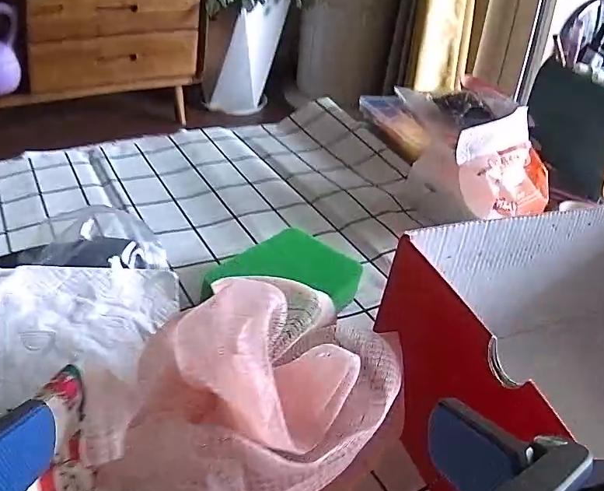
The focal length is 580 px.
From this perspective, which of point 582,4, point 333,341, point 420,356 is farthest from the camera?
point 582,4

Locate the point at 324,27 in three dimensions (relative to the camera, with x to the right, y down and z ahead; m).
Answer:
(0.083, -0.707, 1.806)

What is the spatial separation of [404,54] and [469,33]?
0.722 ft

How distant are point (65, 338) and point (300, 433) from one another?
0.517ft

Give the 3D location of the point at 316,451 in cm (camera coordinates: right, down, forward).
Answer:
(0.7, 7.9, 21.4)

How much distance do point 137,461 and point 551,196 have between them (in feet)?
1.858

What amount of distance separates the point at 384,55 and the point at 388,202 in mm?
1445

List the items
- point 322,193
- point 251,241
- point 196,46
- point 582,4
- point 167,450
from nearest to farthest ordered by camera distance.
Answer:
1. point 167,450
2. point 251,241
3. point 322,193
4. point 196,46
5. point 582,4

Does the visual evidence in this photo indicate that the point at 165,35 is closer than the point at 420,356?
No

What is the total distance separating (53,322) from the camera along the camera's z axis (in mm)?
306

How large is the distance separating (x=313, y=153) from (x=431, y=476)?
391mm

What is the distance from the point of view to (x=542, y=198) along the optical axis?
55.1 centimetres

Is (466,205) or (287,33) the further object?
(287,33)

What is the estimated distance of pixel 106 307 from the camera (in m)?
0.324

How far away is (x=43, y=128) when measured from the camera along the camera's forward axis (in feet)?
5.278

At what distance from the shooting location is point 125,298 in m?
0.333

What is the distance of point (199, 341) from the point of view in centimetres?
22.4

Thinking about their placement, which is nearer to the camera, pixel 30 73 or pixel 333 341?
pixel 333 341

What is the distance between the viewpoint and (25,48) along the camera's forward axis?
140.7 centimetres

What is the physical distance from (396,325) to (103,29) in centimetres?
143.4

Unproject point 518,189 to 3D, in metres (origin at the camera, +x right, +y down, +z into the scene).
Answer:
(0.199, -0.052, 0.505)

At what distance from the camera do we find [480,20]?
5.528 ft

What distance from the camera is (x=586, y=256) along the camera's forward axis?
0.404 metres
